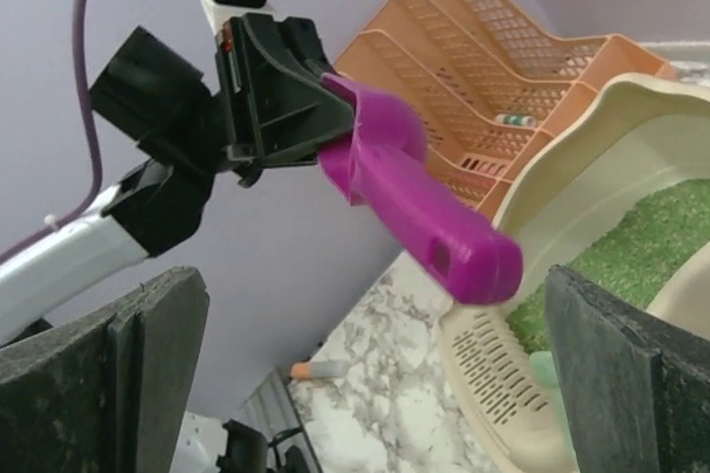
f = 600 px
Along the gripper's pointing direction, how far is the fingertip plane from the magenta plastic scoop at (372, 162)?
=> roughly 0.094 metres
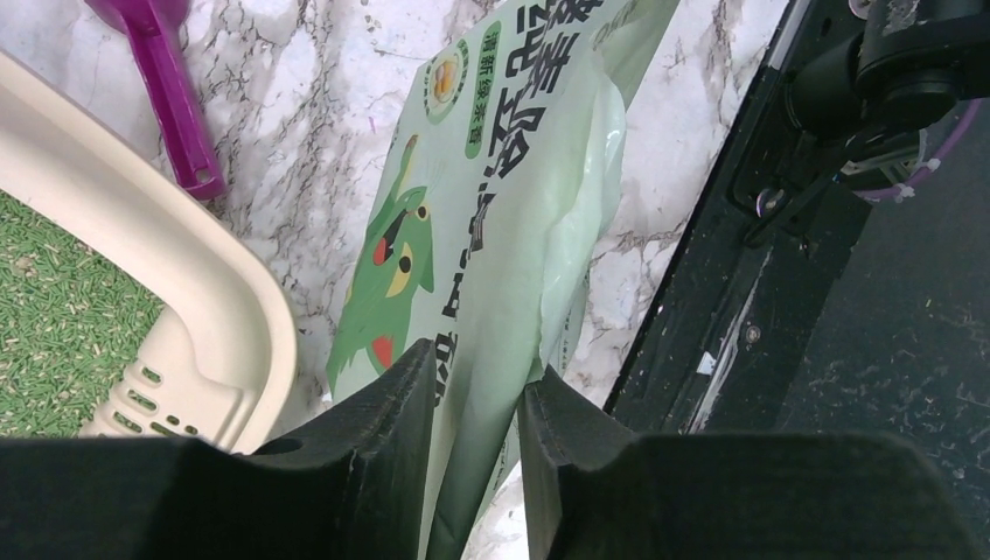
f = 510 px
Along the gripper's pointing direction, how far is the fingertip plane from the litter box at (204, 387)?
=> roughly 0.033 metres
